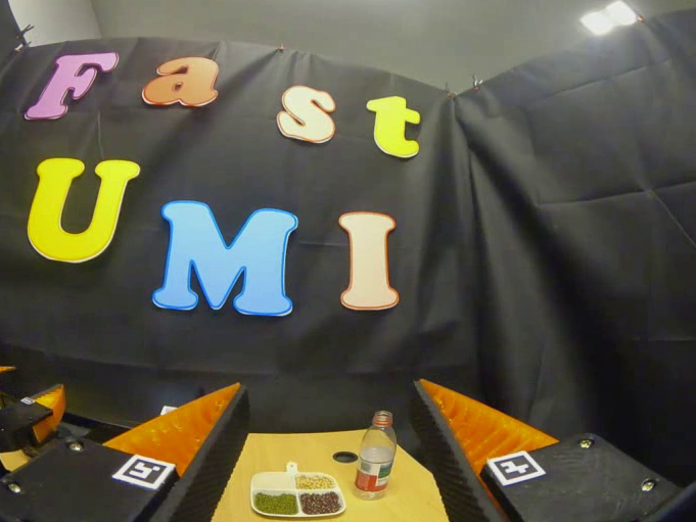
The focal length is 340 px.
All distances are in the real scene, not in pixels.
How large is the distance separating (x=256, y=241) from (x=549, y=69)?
1163mm

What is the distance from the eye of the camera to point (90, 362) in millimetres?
577

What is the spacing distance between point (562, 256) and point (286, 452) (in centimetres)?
83.4

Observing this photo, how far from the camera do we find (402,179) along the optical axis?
3.143 ft

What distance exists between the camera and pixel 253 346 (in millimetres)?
726

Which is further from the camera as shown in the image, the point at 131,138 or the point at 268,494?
the point at 131,138

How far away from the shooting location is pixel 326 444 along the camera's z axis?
63.7 centimetres

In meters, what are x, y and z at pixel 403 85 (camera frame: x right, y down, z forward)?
(0.228, -0.774, 1.102)

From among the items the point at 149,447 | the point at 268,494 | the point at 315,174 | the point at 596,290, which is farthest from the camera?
the point at 315,174

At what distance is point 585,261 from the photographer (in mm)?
656

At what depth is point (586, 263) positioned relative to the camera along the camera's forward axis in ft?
2.140

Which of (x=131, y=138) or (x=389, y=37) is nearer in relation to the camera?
(x=131, y=138)

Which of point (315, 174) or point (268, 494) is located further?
point (315, 174)

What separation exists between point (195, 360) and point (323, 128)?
0.798 m

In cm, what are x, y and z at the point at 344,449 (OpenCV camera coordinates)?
(0.1, 47.2, 61.3)

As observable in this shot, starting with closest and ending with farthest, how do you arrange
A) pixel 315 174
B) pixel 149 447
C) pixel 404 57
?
pixel 149 447
pixel 315 174
pixel 404 57

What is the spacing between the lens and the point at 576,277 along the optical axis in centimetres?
67.1

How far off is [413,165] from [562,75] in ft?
2.218

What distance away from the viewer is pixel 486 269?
0.890 m

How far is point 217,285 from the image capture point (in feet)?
2.341

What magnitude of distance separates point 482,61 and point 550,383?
1.675 metres

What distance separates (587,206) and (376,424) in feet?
2.478

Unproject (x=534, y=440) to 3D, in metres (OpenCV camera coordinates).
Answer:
(0.066, 0.071, 0.084)
